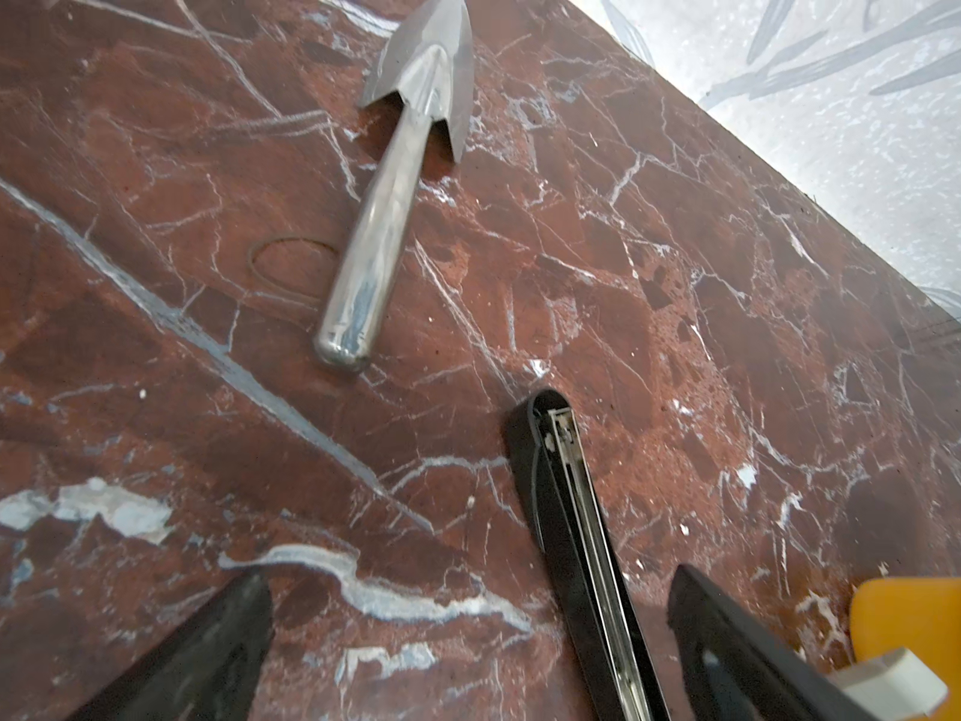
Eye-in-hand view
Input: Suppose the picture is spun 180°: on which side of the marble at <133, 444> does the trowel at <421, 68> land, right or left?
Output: Left
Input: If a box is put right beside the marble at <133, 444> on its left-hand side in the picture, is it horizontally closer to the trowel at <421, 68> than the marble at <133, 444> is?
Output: No
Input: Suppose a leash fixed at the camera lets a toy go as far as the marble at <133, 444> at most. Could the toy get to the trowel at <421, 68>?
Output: No
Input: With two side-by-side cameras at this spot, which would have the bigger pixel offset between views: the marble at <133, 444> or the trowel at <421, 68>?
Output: The marble
